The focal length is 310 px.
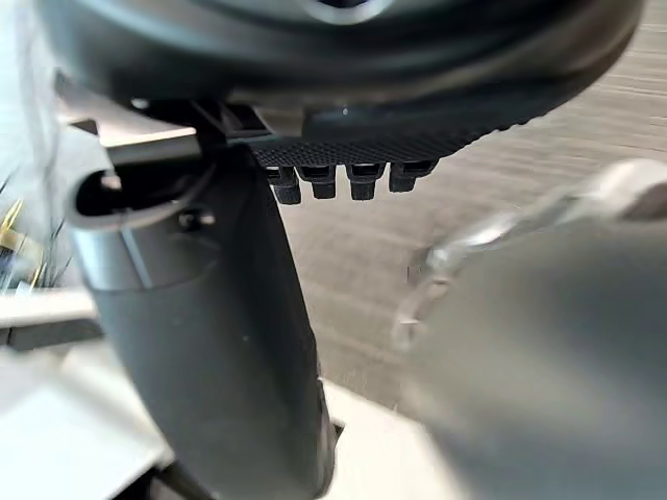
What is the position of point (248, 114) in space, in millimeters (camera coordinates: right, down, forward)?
(-17, -25, 58)

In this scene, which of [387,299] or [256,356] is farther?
[387,299]

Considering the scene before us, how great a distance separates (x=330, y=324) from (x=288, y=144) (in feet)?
2.076

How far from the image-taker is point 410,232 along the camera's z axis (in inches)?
24.93

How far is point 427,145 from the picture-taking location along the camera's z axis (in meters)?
0.077

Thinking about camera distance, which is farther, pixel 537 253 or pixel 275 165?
pixel 537 253

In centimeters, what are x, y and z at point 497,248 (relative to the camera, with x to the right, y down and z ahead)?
(13.0, -0.3, 26.2)

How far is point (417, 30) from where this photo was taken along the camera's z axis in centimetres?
4.3

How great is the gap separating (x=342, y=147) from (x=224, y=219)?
0.037 m

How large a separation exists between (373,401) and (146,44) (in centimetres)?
69.3

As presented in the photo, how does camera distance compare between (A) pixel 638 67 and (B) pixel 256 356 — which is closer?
(B) pixel 256 356

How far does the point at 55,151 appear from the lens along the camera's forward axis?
94.3 cm

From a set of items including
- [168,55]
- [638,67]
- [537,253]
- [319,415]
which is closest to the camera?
[168,55]

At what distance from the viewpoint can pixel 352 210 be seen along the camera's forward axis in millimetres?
670

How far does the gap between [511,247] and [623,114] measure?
1.681 ft

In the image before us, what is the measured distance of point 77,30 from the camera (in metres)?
0.042

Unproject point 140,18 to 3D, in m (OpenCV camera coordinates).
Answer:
(-0.027, -0.031, 0.042)

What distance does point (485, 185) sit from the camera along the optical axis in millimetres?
598

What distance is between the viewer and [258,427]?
0.207 ft

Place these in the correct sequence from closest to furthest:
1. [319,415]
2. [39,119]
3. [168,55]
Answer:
[168,55] → [319,415] → [39,119]

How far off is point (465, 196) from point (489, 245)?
333 mm

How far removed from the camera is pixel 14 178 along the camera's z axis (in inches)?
39.21
